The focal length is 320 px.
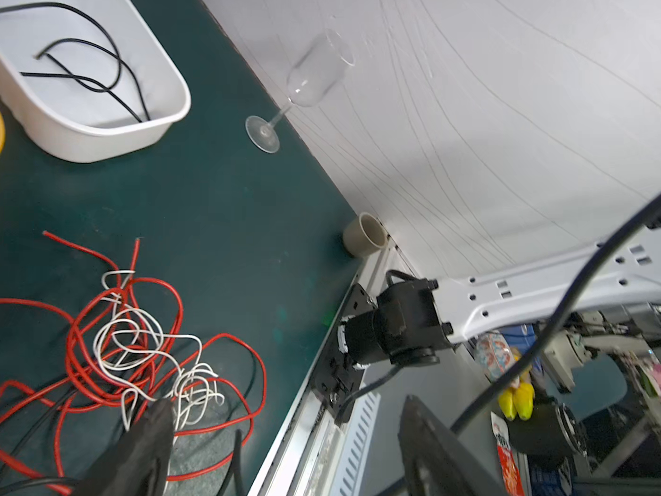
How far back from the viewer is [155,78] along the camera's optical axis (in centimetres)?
34.2

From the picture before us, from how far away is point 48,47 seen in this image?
287 millimetres

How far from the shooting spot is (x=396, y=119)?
59.6 cm

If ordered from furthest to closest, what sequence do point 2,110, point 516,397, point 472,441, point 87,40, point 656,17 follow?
point 516,397 > point 472,441 > point 656,17 > point 87,40 > point 2,110

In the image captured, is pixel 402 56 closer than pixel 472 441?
Yes

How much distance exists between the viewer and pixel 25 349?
202mm

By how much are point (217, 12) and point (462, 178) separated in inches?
22.27

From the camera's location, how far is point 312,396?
0.387 meters

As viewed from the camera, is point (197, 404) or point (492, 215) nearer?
point (197, 404)

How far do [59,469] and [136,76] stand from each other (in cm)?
37.3

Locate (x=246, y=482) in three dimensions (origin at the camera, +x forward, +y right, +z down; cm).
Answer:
(29.2, -7.9, 20.2)

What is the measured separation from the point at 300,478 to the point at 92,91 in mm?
445

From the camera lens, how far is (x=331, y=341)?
440 millimetres

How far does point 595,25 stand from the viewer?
468 millimetres

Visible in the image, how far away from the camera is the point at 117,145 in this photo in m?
0.276

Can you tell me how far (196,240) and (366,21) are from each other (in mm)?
450

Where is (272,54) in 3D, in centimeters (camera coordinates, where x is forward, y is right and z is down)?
(60.5, -11.7, -35.9)
